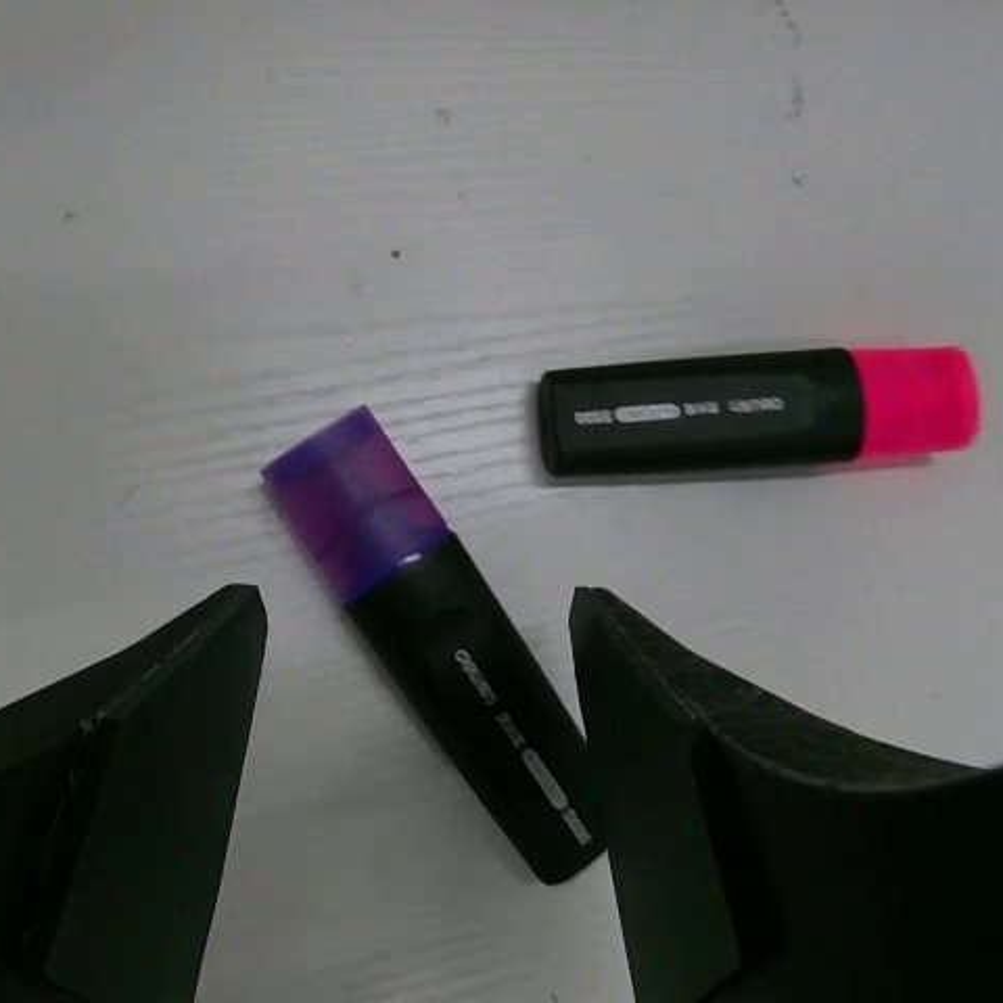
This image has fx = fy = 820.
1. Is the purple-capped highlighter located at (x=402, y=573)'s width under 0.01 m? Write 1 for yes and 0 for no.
0
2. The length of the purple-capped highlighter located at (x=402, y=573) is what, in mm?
103
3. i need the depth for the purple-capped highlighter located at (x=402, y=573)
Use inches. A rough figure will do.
6
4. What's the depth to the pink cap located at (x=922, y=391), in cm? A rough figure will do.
19
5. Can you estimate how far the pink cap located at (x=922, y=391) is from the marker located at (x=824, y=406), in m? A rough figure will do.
0.03
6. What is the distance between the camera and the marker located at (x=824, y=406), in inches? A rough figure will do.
7
